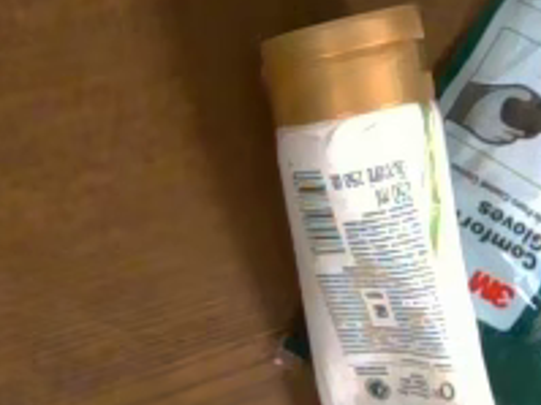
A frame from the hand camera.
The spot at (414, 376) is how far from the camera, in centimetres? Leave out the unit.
25.4

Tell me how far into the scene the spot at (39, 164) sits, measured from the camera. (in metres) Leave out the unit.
0.277

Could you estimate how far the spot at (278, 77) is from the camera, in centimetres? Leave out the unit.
24.7

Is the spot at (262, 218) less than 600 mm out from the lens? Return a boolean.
True

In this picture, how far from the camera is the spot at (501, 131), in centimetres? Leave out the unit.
28.3

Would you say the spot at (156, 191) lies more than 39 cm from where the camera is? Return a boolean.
False

